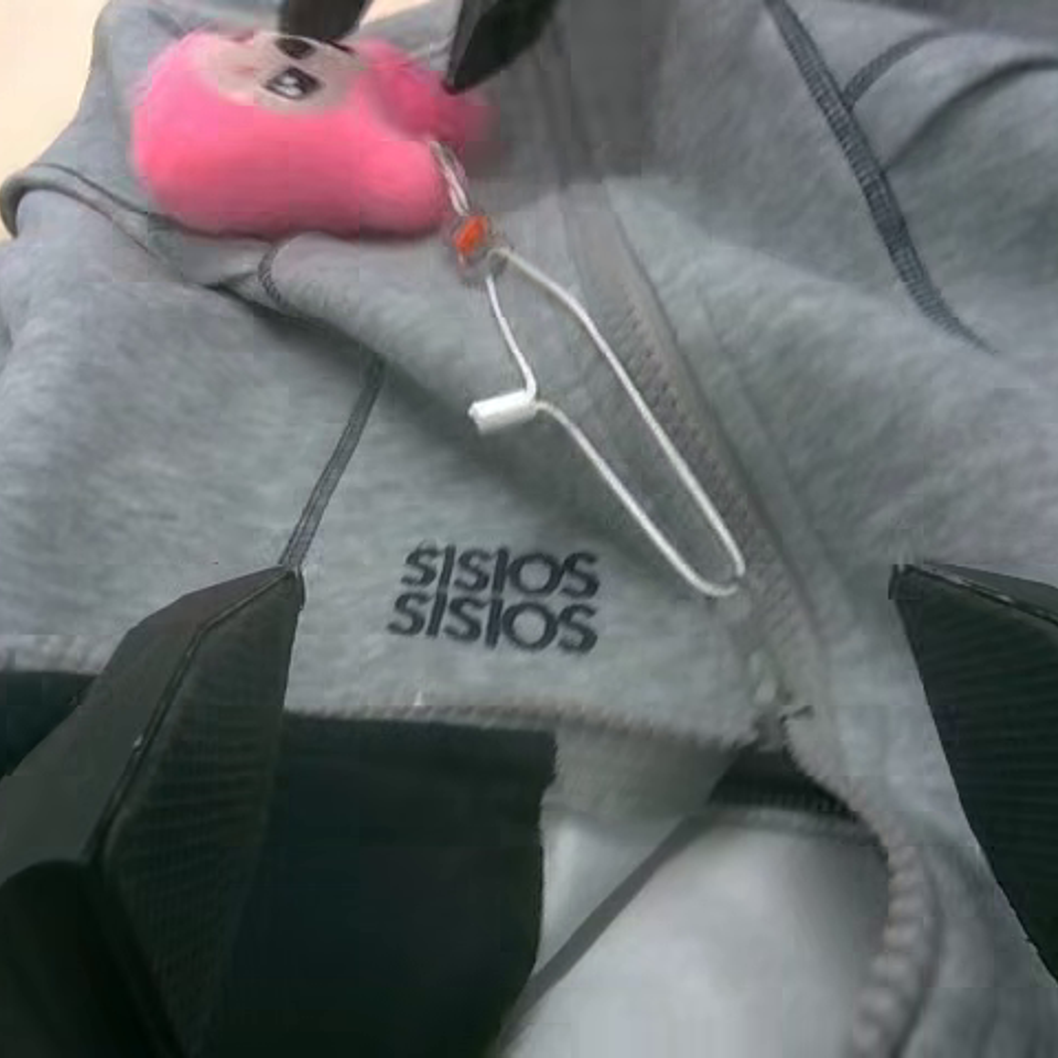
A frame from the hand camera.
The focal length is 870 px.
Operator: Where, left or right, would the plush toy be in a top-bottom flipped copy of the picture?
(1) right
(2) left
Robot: (2) left
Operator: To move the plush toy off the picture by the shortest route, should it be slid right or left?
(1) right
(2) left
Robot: (2) left
